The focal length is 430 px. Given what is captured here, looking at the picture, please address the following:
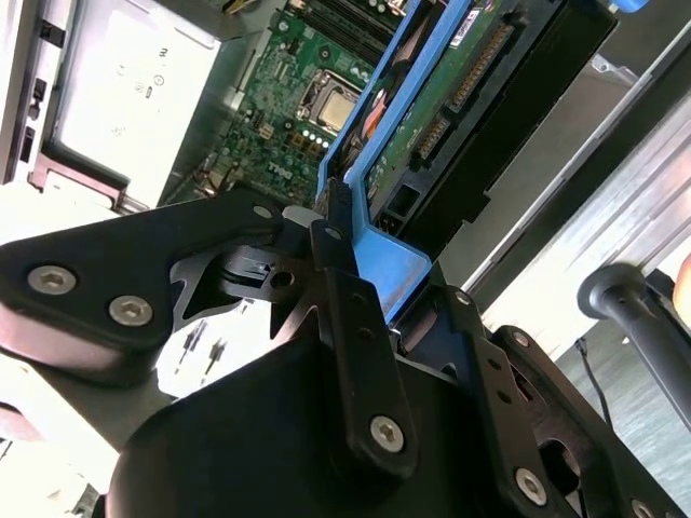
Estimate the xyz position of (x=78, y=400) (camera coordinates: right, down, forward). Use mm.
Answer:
(-41, 22, 65)

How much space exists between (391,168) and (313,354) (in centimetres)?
7.7

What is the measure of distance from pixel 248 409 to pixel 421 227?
8.7cm

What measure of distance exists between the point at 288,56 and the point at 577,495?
39.3 centimetres

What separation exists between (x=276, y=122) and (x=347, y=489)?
0.398 meters

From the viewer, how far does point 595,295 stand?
1.739 feet

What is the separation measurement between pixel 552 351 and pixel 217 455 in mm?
617

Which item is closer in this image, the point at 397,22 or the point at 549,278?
the point at 397,22

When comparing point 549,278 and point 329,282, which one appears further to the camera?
point 549,278

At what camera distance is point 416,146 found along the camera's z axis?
0.418ft

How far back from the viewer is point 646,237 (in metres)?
0.502

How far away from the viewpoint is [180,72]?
266 millimetres

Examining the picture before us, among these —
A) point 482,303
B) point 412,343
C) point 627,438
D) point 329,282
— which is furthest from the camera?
point 627,438

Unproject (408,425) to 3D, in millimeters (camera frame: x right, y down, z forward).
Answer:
(11, 28, 70)

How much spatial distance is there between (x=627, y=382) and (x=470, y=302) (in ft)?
6.706

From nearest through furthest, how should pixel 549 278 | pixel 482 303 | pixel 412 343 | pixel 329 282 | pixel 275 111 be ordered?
pixel 329 282
pixel 412 343
pixel 482 303
pixel 275 111
pixel 549 278

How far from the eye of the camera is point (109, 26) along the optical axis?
252 mm

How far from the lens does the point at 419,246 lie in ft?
0.459

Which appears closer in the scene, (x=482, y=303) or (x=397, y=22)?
(x=482, y=303)

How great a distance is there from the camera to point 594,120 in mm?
286

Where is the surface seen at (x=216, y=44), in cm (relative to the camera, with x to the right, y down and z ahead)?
(-7.8, -12.8, 25.8)

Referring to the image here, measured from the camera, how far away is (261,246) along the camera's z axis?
0.107 m

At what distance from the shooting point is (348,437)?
0.063 m
